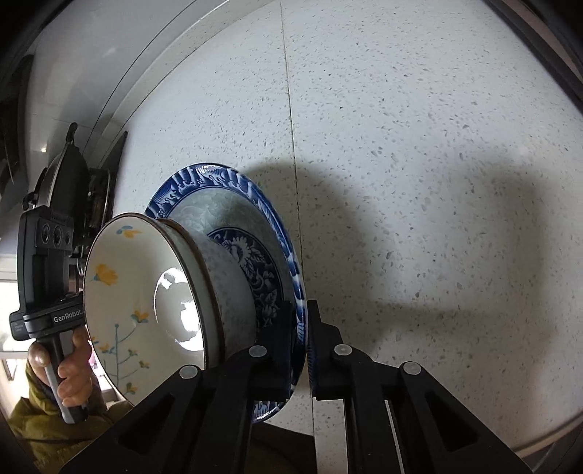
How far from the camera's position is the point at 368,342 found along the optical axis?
11.3 cm

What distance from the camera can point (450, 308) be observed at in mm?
93

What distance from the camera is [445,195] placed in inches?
3.83

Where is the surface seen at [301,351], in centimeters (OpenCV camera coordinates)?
(0.4, 4.8, 9.6)

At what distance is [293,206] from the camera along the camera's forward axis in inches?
5.51

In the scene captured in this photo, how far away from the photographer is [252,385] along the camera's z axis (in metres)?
0.063

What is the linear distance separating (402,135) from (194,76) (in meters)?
0.305

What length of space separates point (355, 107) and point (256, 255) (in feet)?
0.385

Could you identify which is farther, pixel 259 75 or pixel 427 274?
pixel 259 75

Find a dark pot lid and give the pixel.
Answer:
[69,171]

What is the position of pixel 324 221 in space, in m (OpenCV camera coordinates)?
(0.018, -0.016, 0.130)

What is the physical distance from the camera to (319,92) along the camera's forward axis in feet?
0.443

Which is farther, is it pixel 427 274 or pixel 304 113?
pixel 304 113

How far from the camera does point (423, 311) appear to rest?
100 mm

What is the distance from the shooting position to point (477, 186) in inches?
3.45

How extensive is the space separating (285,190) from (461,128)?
0.400ft

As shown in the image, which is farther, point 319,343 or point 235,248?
point 235,248

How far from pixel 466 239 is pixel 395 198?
4.6 centimetres
